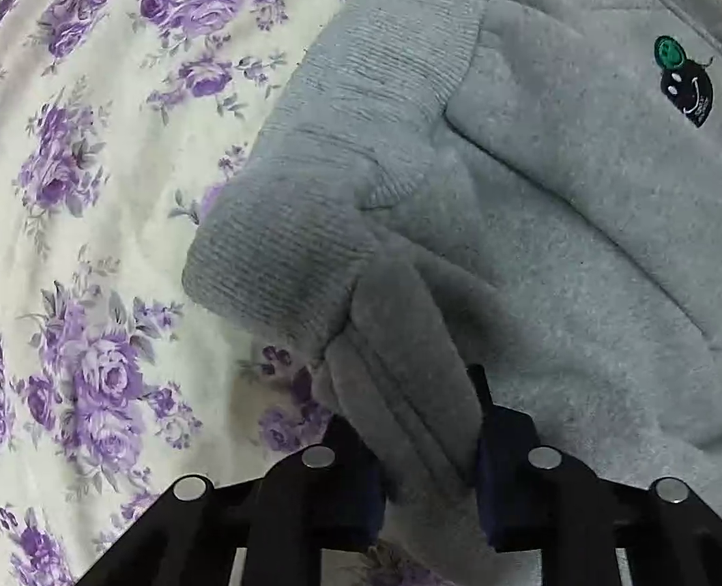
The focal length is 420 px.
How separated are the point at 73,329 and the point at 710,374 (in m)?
0.275

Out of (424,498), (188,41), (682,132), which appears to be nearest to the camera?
(424,498)

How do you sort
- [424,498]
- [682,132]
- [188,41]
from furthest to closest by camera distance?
[188,41], [682,132], [424,498]

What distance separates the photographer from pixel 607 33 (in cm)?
12.5

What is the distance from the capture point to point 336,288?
3.77 inches

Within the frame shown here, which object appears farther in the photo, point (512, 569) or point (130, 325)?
point (130, 325)

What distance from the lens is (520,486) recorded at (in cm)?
6.8

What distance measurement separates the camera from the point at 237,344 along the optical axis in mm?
142

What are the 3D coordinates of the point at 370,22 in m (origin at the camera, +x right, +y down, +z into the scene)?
(0.000, -0.096, 0.129)

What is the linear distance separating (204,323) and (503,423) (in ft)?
0.340

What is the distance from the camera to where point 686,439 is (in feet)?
0.478

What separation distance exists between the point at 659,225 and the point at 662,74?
0.086 m

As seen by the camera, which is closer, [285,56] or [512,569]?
[512,569]

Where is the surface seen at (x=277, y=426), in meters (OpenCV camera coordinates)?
(-0.031, 0.047, 0.142)

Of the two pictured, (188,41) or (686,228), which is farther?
(188,41)

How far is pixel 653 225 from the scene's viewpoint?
4.81 inches

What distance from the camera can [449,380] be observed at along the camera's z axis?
8.8 centimetres

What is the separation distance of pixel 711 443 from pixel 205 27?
0.312m

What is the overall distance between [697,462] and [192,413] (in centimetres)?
21.3

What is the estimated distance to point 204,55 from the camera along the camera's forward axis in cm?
14.6

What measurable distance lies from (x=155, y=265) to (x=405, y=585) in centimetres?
15.0

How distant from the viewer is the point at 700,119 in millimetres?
146

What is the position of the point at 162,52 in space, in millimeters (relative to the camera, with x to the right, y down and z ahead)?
(-89, -99, 143)
